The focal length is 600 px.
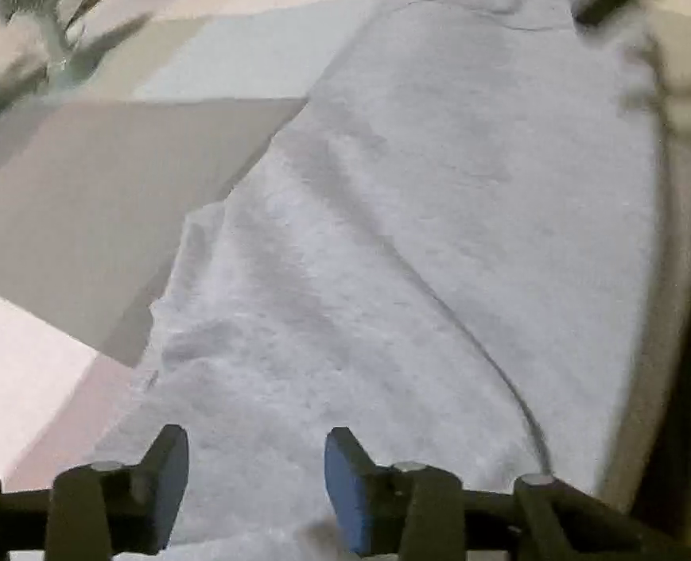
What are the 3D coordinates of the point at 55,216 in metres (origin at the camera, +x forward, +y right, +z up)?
(0.461, -0.245, 0.057)

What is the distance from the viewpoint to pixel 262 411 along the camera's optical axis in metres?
0.265

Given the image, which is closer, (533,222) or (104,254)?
(533,222)

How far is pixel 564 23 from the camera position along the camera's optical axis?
0.378 metres

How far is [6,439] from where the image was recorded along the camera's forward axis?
310 mm

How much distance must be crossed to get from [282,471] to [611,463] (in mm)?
134

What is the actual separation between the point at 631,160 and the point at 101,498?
299mm

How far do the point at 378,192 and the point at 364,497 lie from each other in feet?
0.803

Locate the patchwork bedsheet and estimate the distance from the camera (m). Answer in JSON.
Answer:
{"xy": [116, 193], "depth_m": 0.446}

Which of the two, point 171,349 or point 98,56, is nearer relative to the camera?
point 171,349

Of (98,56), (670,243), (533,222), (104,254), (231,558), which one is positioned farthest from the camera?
(98,56)

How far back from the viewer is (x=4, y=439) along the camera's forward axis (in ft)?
1.020

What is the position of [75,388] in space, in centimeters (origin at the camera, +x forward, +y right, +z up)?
(32.0, -15.8, -6.4)

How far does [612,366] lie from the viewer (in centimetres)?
22.5

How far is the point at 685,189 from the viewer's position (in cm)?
27.4

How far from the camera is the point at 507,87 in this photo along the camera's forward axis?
0.358m

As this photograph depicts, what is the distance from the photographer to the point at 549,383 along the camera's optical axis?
23.1cm

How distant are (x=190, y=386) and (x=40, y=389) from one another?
0.400ft
